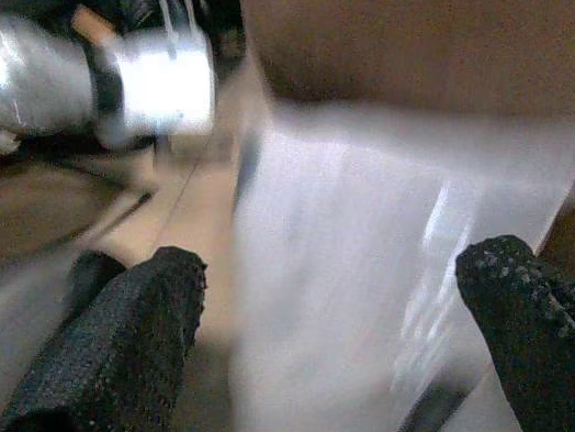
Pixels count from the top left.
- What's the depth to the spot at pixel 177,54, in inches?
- 12.0in.
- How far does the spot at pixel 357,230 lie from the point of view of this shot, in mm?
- 285mm.
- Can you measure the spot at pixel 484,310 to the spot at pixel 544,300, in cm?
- 2.3cm.
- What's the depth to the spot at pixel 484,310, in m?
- 0.093m.
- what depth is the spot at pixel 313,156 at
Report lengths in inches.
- 11.6in.
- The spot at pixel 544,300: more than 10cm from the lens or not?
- No.
